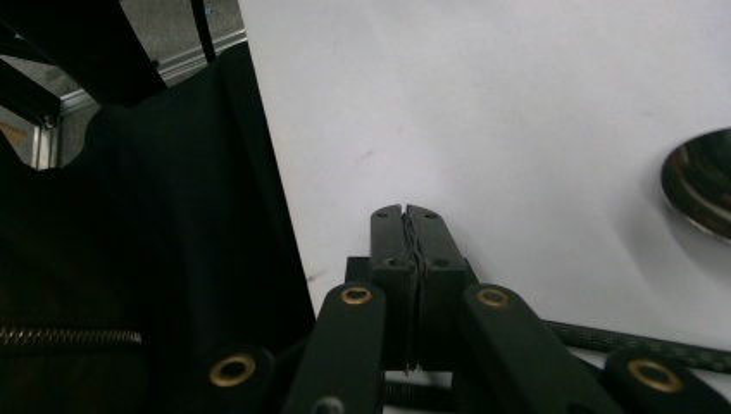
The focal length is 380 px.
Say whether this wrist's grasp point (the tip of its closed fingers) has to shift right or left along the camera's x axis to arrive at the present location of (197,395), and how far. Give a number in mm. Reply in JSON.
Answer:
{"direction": "left", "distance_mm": 31}

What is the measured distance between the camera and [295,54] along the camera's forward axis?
156 millimetres

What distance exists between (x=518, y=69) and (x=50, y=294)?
184 millimetres

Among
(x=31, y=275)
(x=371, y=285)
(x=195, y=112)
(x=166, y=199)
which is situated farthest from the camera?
(x=195, y=112)

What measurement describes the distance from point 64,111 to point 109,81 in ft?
3.42

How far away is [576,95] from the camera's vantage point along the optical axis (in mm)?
123

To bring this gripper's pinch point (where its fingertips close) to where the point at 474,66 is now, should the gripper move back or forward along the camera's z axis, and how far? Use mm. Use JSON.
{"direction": "forward", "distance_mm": 23}

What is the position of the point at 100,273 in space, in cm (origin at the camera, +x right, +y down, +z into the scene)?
(-11.7, 2.9, 16.4)

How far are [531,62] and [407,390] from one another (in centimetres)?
11.5

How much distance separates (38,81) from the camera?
4.078ft

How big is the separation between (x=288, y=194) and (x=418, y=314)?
0.07 meters

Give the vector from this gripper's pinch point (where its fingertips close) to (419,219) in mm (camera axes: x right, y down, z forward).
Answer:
(4, -3, -22)

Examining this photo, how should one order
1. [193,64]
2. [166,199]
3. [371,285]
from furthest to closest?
[193,64] → [166,199] → [371,285]

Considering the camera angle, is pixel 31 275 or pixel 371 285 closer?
pixel 371 285

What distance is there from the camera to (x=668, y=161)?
102mm

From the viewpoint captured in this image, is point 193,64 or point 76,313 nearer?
point 76,313

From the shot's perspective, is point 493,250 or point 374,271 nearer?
point 374,271

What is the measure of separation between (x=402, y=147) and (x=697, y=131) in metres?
0.09

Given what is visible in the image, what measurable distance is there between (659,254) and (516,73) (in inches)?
2.84

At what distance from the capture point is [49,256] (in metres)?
0.14

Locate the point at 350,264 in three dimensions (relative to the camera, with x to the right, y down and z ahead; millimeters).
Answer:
(-3, 13, 87)

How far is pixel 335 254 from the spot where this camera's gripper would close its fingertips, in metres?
0.02

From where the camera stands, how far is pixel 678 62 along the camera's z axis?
120mm

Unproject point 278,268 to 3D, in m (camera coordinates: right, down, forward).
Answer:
(-0.046, 0.032, 0.197)

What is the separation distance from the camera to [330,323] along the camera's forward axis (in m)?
0.06

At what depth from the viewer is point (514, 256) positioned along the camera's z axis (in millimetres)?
107

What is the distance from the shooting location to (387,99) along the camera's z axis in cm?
13.8
